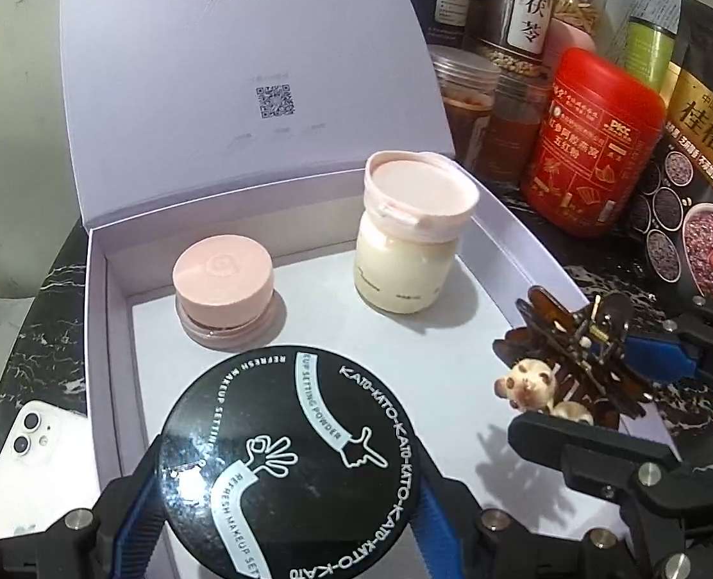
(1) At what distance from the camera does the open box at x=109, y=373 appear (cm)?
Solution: 13.9 cm
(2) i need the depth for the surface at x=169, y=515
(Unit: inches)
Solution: 2.8 in
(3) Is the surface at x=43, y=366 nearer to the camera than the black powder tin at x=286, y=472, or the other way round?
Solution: The black powder tin at x=286, y=472
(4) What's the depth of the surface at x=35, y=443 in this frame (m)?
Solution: 0.133 m
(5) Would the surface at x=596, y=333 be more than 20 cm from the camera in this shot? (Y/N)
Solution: N
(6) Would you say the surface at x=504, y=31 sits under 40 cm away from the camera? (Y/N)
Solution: Y
